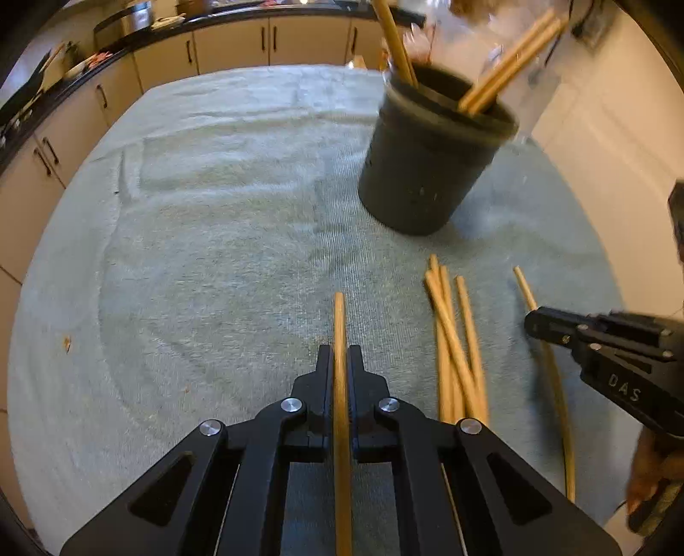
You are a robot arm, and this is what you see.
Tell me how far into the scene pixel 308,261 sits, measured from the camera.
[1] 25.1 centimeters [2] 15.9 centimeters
2
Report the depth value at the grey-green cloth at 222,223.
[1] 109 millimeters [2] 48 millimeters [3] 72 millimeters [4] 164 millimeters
4
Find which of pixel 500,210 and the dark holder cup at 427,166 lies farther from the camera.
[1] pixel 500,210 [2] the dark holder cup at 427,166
1
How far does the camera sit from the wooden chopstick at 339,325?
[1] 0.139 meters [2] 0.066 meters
1
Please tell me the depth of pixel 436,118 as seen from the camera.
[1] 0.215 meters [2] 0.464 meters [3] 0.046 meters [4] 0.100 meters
4
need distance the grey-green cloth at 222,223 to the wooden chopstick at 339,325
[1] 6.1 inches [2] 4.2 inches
2
